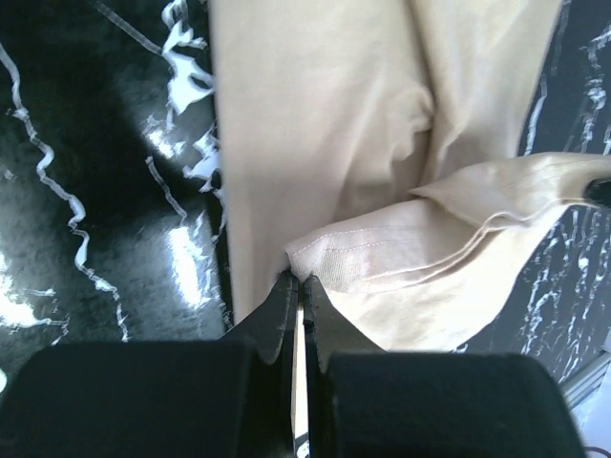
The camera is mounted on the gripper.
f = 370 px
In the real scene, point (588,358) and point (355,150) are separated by 0.64 meters, point to point.
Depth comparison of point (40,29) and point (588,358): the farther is point (588,358).
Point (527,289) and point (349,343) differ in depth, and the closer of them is point (349,343).
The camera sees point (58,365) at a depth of 0.03 meters.
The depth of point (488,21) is 0.20 meters.
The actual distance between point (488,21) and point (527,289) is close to 0.29 meters.
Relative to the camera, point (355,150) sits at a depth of 0.20 meters.
